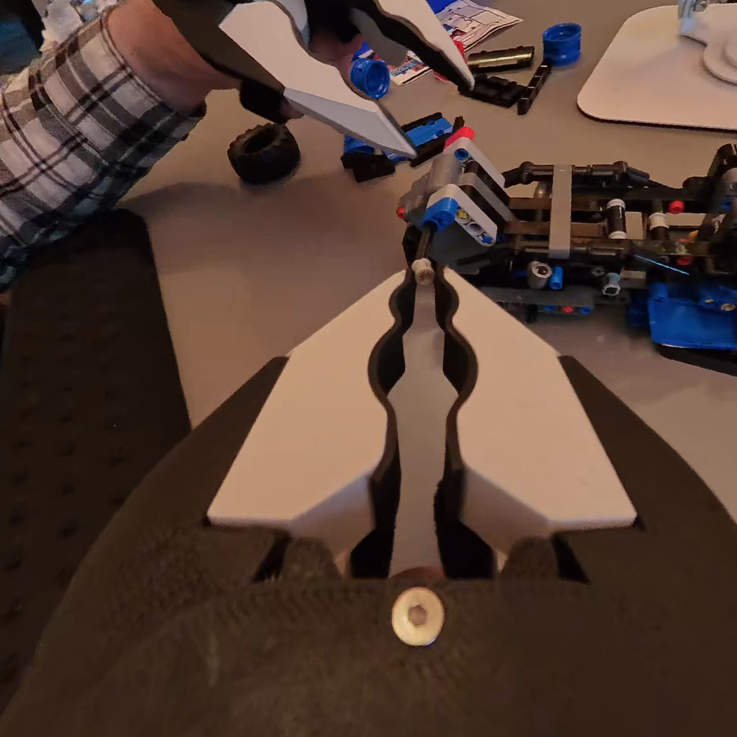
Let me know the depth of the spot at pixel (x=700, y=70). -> The camera sees the spot at pixel (x=700, y=70) at a depth of 10.1 inches.
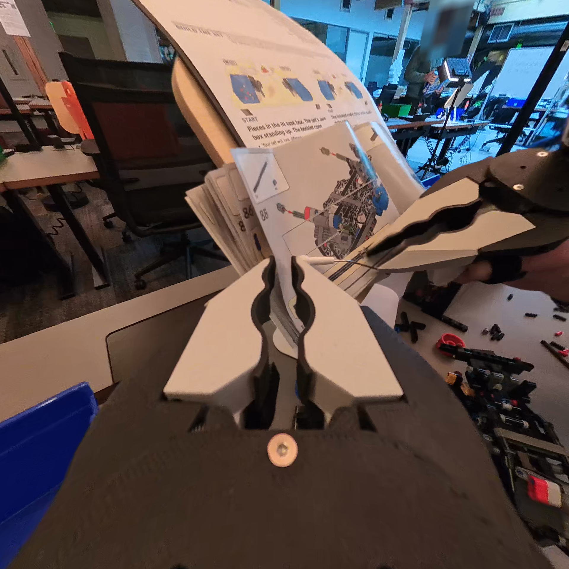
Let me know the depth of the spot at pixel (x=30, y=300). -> The camera sees the spot at pixel (x=30, y=300) at a depth of 55.7 inches.
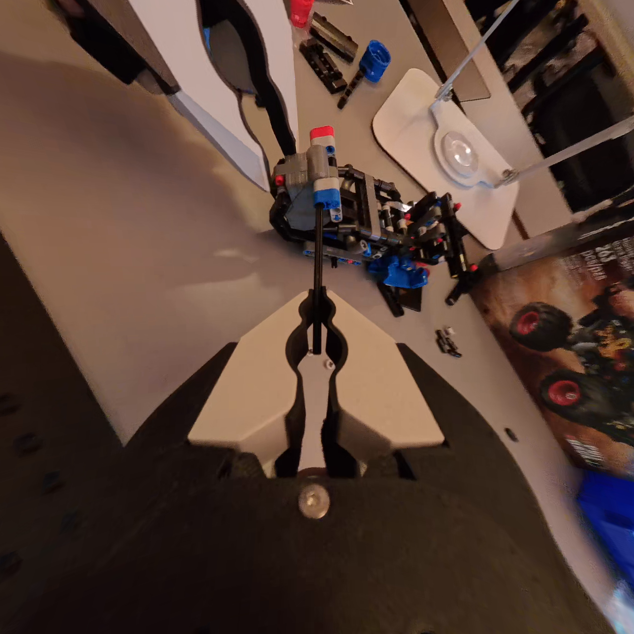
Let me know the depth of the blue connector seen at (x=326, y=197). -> The camera sees the blue connector seen at (x=326, y=197) at a depth of 6.0 inches.
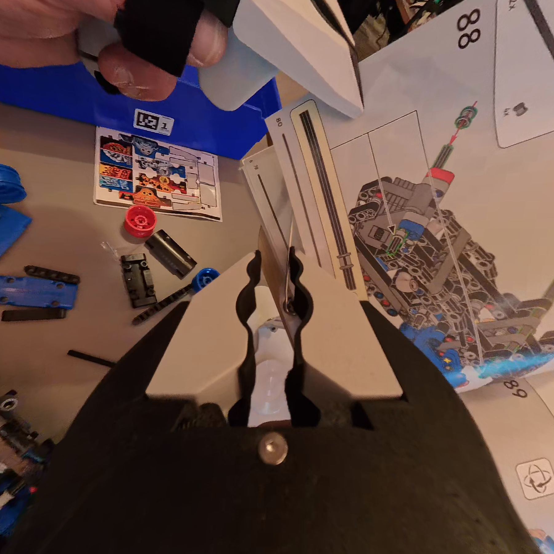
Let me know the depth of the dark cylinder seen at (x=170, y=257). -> The camera sees the dark cylinder seen at (x=170, y=257) at a depth of 11.2 inches.
